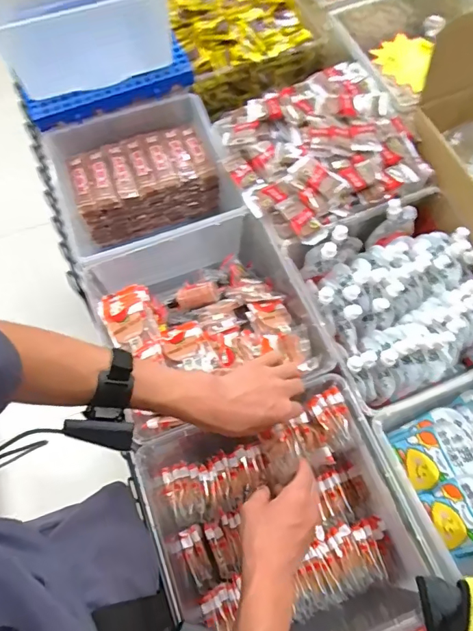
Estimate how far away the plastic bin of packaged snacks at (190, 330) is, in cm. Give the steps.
Edges: (86, 294), (306, 294)
Physical size ≈ 35.4 cm
Size in the image = 306 - 86 = 220 px
Focal length ≈ 450 px
Depth = focal length * physical size / size in the image = 450 * 35.4 / 220 = 72.4 cm
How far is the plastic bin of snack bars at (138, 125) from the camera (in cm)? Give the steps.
Edges: (56, 198), (218, 144)
Physical size ≈ 30.7 cm
Size in the image = sqrt((218 - 56)^2 + (198 - 144)^2) = 171 px
Depth = focal length * physical size / size in the image = 450 * 30.7 / 171 = 80.8 cm
